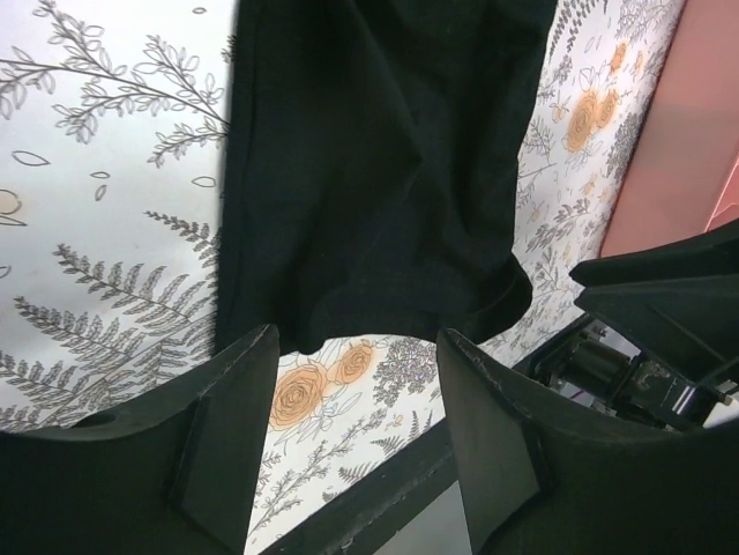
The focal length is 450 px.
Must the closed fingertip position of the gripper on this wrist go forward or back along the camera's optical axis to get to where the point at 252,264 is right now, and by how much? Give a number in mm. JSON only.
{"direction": "forward", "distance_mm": 35}

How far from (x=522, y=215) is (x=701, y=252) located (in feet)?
0.374

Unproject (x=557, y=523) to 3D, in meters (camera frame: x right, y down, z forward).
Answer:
(0.028, 0.034, 0.063)

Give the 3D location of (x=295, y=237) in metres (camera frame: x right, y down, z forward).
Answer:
(-0.028, -0.019, 0.192)

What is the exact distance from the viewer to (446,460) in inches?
17.14

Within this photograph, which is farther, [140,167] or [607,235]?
[607,235]

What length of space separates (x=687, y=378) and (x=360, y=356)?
0.188 meters

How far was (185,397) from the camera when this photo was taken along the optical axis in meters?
0.086

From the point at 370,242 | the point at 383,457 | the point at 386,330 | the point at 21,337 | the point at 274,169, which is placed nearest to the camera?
the point at 21,337

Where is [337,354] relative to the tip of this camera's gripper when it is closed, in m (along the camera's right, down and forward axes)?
(-0.011, 0.023, 0.104)

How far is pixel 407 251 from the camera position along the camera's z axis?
0.244 meters

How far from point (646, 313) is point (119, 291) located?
0.865 feet

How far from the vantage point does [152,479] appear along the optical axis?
0.061 meters

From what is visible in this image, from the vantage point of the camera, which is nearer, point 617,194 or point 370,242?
point 370,242

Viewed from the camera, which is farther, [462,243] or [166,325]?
[462,243]

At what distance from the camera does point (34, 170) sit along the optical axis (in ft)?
0.414

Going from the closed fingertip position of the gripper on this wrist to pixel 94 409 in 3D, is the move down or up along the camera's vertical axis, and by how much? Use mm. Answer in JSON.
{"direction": "down", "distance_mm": 30}

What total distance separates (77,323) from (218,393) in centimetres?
9.2

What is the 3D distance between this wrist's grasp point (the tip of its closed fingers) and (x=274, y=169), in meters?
0.072

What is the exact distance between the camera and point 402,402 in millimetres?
328

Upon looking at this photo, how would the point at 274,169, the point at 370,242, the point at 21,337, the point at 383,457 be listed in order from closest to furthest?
the point at 21,337 → the point at 274,169 → the point at 370,242 → the point at 383,457

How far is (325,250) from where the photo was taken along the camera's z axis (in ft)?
0.670

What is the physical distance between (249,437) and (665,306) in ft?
0.786

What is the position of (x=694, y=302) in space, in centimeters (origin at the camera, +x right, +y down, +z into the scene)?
(18.0, 1.1, 24.1)

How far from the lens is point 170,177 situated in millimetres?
153

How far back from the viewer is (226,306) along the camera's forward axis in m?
0.185

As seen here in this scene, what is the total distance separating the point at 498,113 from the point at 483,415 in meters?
0.162
